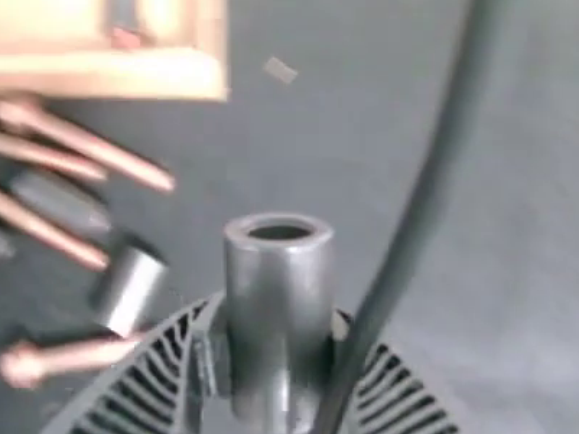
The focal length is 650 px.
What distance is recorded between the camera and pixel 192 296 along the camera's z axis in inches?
11.22

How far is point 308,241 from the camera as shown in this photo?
104mm

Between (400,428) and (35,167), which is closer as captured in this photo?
(400,428)

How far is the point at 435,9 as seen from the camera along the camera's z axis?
0.29 metres

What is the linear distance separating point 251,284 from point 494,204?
20.4cm

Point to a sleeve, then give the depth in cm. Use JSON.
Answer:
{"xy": [277, 291], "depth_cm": 10.5}

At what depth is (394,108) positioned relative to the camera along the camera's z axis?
0.940ft

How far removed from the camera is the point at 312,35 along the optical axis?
29.0 cm

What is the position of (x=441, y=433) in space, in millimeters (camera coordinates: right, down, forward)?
(21, 30, 90)

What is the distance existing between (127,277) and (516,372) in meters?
0.17

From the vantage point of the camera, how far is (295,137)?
28.7 cm

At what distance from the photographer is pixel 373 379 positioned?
0.10 metres

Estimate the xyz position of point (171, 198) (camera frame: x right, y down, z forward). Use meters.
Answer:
(-0.052, -0.008, 0.286)

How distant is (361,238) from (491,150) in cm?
7.0

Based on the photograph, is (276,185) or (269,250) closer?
(269,250)

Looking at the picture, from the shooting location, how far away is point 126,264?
0.28 m

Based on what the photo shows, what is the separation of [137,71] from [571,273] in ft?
0.66
